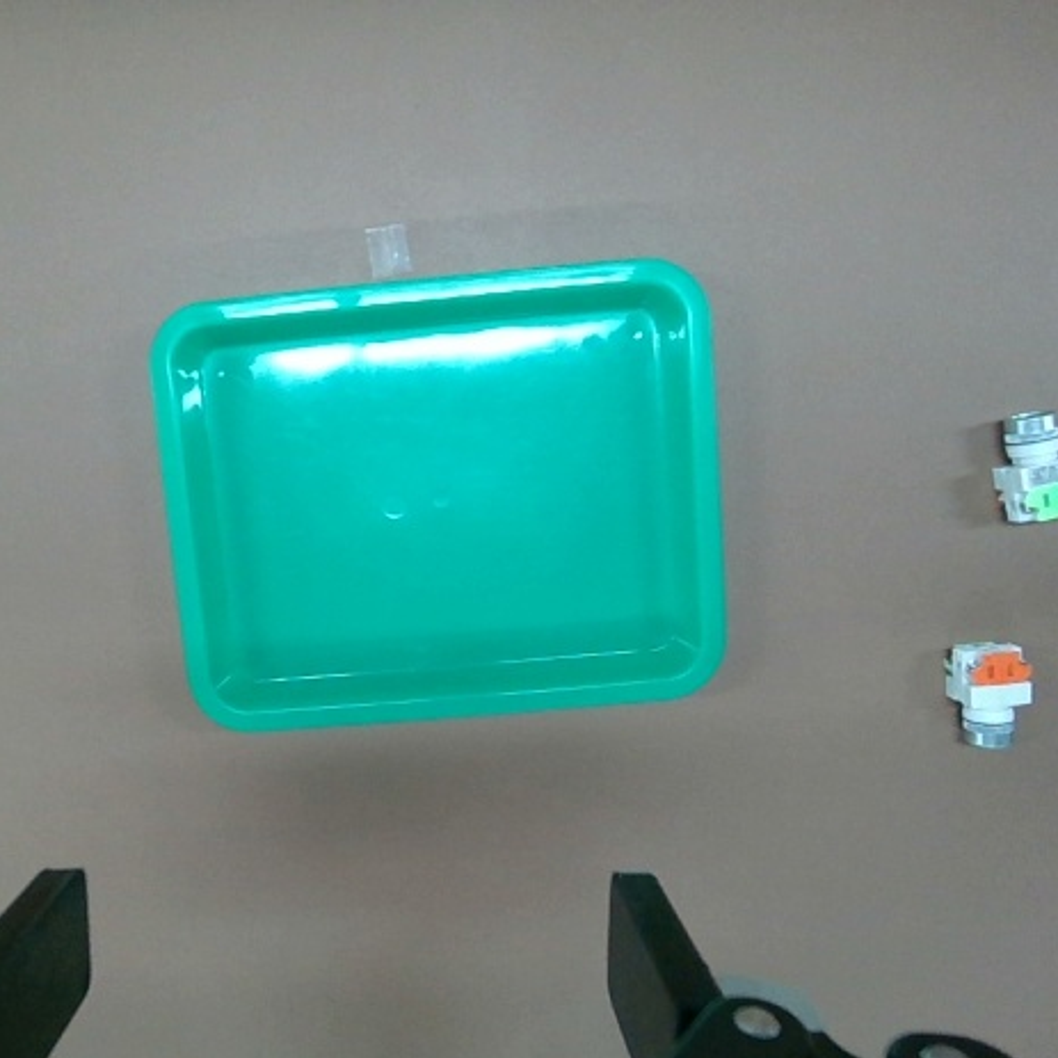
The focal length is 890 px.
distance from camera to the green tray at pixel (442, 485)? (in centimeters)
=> 56.3 centimeters
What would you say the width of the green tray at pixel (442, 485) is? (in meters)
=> 0.332 meters
